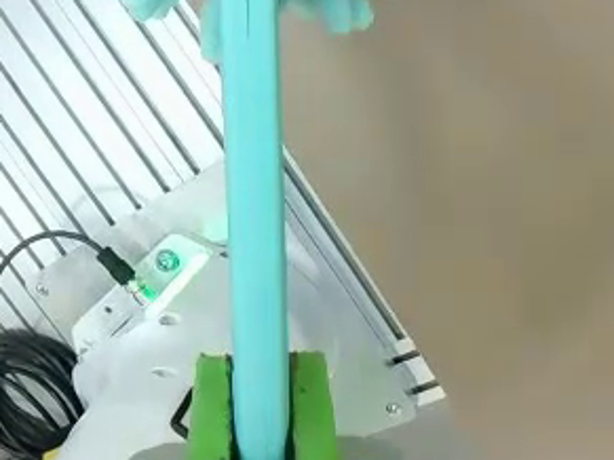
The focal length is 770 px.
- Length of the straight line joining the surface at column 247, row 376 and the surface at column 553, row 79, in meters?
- approx 0.224 m
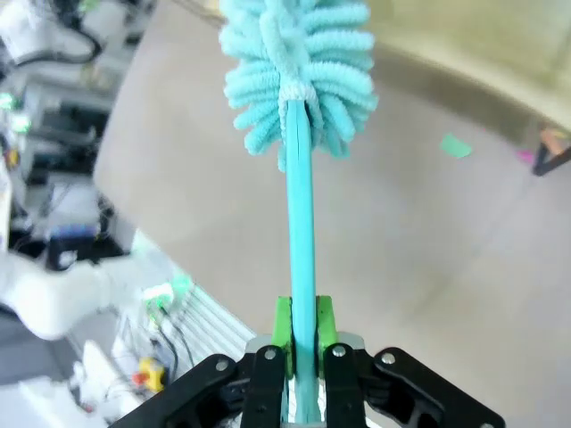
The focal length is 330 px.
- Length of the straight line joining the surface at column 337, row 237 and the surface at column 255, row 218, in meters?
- approx 0.139 m
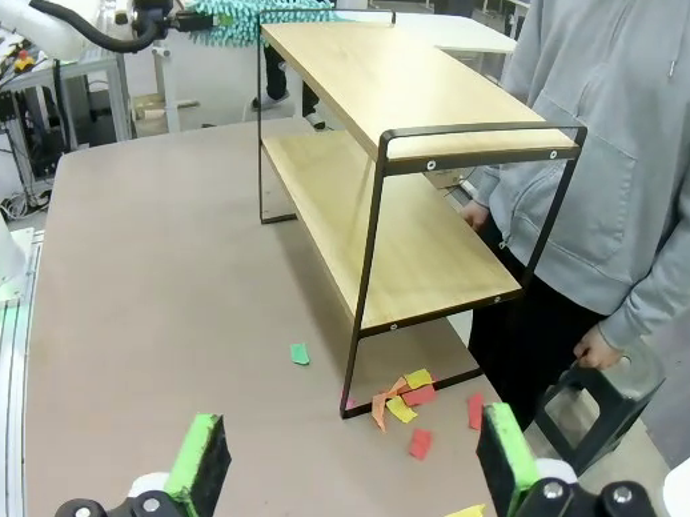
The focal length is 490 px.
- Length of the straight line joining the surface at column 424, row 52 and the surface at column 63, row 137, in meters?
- approx 2.260 m
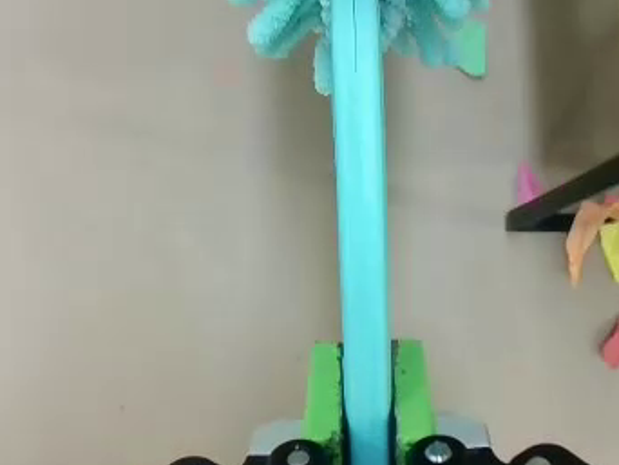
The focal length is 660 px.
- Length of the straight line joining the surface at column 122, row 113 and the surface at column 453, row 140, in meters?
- approx 0.193 m
